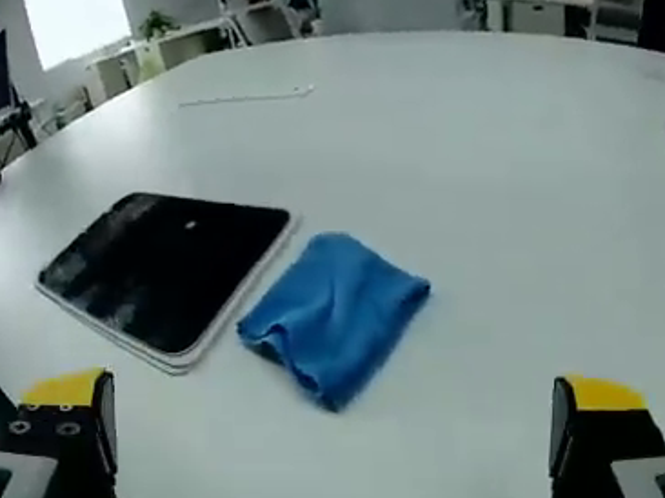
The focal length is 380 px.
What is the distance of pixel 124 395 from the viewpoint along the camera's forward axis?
0.201m

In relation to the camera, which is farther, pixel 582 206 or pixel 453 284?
pixel 582 206

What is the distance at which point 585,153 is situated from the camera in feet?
1.109

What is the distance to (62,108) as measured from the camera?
3.812m

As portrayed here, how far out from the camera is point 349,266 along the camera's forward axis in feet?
0.769

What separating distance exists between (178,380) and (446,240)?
20.4 cm

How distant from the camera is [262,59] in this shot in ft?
3.171

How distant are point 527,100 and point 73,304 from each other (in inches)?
23.38

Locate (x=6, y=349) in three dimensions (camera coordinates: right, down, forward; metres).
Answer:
(-0.276, 0.097, 0.232)

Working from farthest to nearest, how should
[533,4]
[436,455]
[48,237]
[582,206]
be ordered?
1. [533,4]
2. [48,237]
3. [582,206]
4. [436,455]

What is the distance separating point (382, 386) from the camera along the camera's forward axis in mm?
193

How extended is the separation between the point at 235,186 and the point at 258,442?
0.893 ft

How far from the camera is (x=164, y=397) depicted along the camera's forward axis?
0.656 feet

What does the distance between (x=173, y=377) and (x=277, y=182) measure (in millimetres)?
223

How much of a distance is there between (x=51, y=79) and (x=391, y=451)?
17.791ft

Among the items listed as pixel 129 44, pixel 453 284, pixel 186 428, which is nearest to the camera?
pixel 186 428

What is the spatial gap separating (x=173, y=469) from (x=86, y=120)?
3.233ft

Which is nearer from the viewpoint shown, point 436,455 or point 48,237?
point 436,455

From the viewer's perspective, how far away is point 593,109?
0.425m

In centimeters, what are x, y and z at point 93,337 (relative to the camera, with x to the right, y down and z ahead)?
(-17.7, 7.1, 24.2)

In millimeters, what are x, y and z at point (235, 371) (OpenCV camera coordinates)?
(-56, 73, 211)

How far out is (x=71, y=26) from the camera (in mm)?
3541

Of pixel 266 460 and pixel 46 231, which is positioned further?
pixel 46 231
